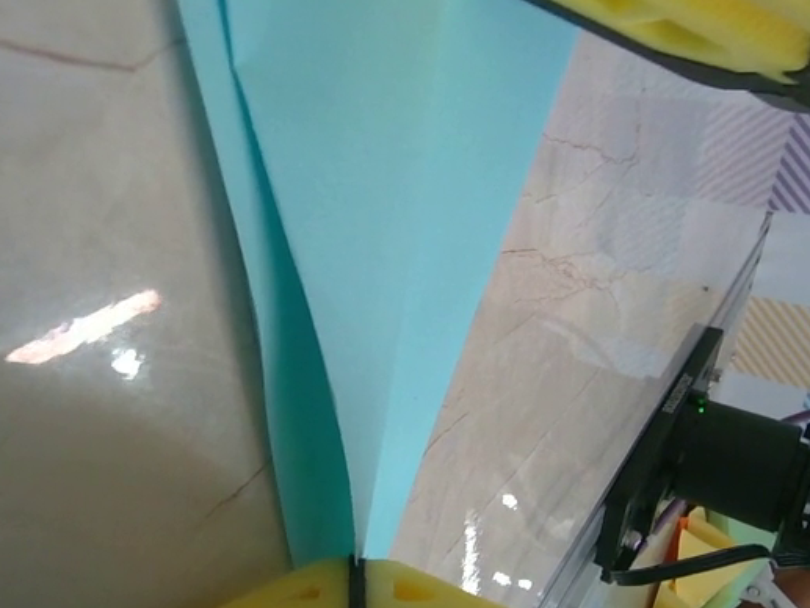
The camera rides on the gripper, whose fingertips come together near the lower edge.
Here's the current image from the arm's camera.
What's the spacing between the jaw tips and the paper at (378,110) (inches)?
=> 2.7 in
